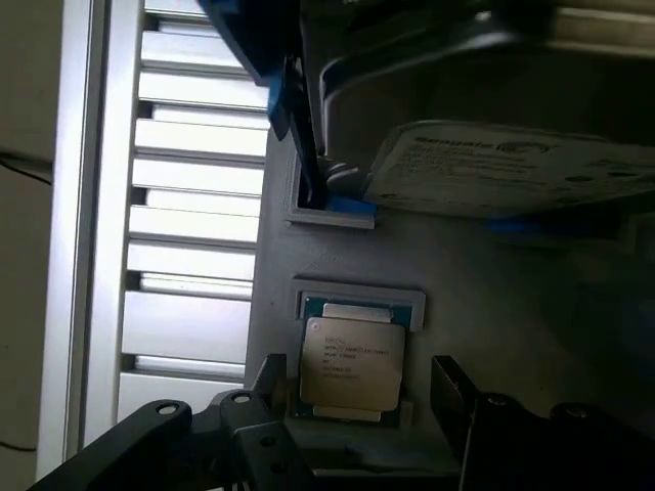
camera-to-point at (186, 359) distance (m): 0.19
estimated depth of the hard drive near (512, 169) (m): 0.08
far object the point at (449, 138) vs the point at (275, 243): point at (275, 243)
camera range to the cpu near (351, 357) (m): 0.17
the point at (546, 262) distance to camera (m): 0.18
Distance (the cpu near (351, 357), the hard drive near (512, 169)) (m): 0.11
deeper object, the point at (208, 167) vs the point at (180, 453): point at (208, 167)
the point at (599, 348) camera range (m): 0.18
